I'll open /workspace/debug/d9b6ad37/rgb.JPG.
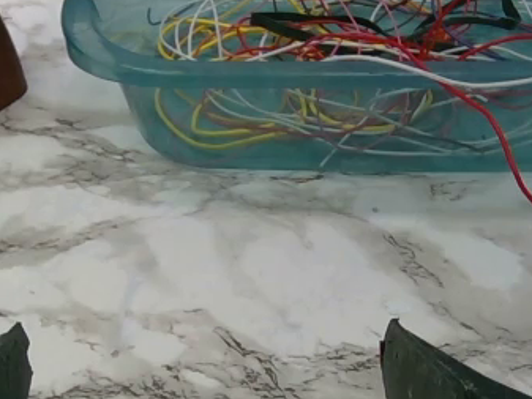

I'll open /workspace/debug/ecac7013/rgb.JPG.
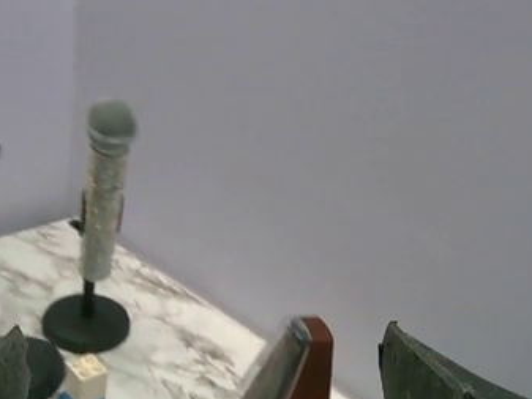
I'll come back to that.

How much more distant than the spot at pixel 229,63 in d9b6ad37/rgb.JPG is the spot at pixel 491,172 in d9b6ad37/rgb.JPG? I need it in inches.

2.7 in

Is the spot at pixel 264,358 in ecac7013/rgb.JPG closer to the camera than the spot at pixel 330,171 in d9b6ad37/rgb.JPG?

no

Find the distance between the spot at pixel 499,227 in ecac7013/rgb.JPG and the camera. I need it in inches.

24.9 in

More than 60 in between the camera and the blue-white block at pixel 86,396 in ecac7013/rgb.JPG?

no

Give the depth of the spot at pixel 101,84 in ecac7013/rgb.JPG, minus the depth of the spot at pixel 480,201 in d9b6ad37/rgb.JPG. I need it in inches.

24.7 in

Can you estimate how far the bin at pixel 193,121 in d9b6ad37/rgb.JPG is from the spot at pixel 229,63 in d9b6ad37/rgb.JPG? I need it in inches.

2.1 in

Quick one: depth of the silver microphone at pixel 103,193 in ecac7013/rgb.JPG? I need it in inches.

25.2 in

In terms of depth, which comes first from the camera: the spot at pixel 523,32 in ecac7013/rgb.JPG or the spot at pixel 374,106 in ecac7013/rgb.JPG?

the spot at pixel 523,32 in ecac7013/rgb.JPG

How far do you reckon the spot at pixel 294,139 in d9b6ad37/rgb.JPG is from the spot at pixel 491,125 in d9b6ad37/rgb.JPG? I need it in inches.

4.0 in

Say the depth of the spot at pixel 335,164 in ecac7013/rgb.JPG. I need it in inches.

29.0 in

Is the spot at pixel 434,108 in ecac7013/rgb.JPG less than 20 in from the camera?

no

